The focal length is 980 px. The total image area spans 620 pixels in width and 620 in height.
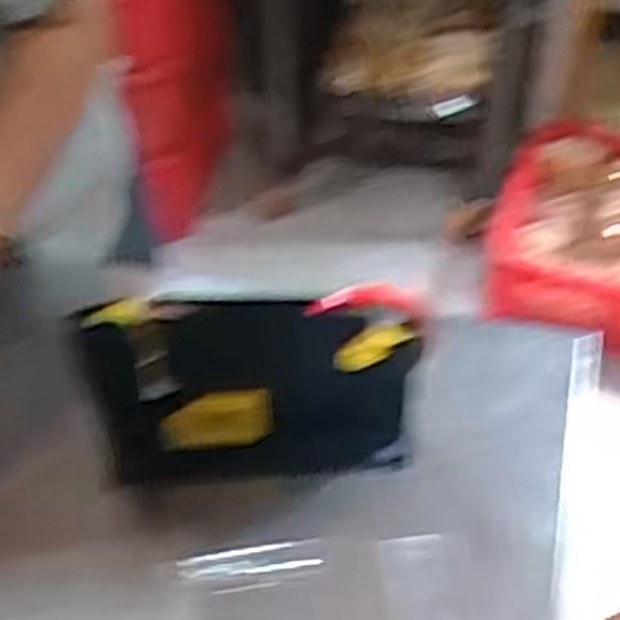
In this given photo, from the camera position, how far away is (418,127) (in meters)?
1.744

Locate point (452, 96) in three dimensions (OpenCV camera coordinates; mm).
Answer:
(237, -355, 1692)

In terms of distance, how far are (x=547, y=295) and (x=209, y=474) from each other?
891 mm

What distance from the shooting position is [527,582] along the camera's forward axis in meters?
0.642

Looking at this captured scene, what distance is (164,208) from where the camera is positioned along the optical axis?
168.9 centimetres

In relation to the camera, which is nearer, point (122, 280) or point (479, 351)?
point (479, 351)

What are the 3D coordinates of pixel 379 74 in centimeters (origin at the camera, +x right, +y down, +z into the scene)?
(12.0, -41.2, 177.0)

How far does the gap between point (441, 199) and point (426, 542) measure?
1.280 meters

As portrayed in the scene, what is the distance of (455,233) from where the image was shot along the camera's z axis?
1653 mm

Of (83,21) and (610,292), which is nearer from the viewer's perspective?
(83,21)

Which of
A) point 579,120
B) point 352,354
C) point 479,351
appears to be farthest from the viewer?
point 579,120

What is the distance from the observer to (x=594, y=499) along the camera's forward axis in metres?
1.410

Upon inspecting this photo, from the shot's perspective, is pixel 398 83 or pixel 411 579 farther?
pixel 398 83

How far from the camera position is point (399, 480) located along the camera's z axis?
2.156 ft

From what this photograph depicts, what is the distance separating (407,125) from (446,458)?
1187 millimetres

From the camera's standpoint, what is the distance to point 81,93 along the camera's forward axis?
0.727m

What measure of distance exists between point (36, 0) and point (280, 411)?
1.018 ft

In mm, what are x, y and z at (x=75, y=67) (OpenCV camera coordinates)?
(-166, -171, 697)

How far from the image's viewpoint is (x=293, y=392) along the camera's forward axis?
65.3cm

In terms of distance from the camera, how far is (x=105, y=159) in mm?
819

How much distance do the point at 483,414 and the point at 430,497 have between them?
0.072 metres

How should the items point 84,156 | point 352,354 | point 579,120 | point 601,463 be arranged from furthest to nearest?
point 579,120, point 601,463, point 84,156, point 352,354

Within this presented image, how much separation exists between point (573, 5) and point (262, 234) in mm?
629
